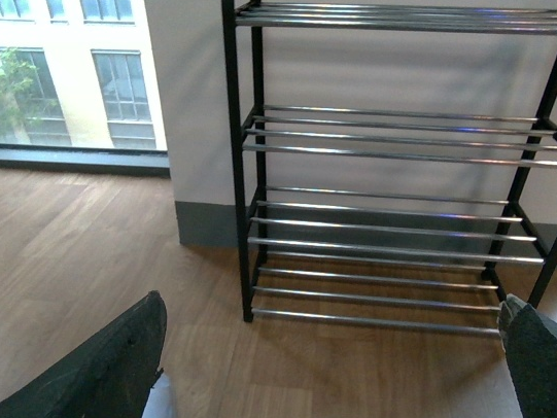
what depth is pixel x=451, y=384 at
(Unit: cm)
The depth of pixel x=451, y=384 is 63.4 centimeters.
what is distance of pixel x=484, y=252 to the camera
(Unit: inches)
Pixel x=484, y=252 is at a depth of 34.7 inches.
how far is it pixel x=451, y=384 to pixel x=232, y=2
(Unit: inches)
The estimated distance from pixel x=232, y=2 to pixel x=451, y=384 is 24.7 inches.
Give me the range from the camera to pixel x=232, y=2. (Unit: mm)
The camera sees pixel x=232, y=2 at a depth of 452 millimeters.
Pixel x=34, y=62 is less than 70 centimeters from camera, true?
No
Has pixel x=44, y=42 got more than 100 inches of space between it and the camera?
No
